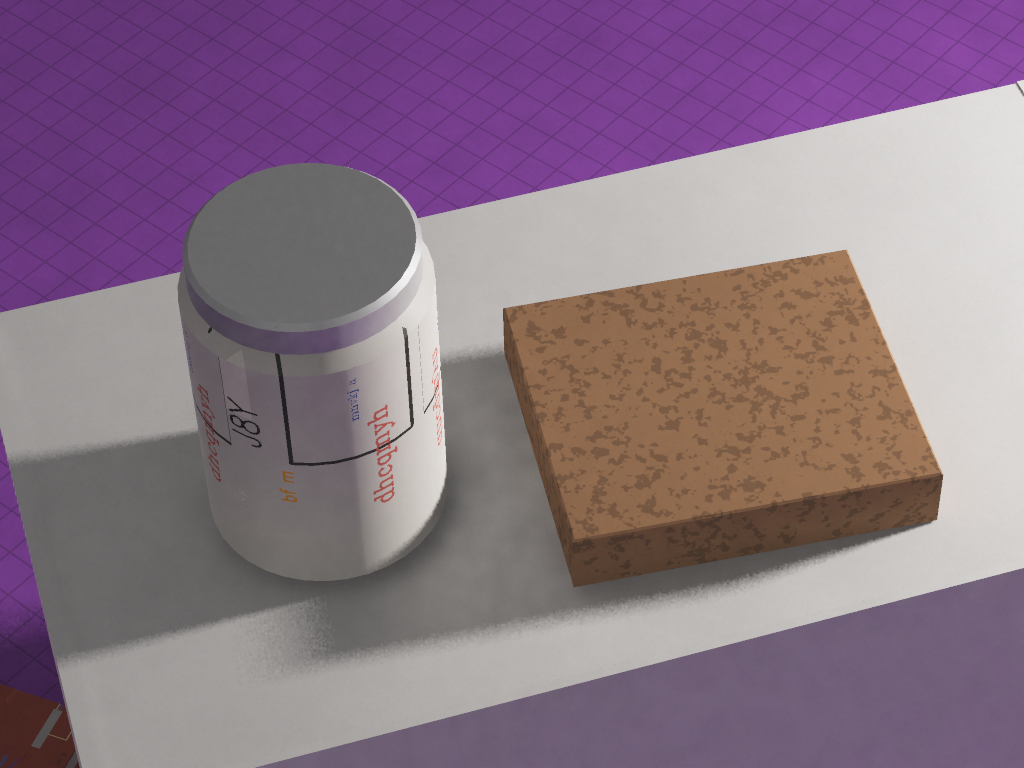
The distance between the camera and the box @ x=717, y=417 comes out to 104.3 cm.
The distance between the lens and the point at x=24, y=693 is 157.6 cm.
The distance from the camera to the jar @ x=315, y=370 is 94.1 cm.
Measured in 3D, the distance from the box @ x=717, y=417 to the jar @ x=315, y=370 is 17.6 cm.
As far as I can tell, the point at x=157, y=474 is 106.6 cm from the camera.
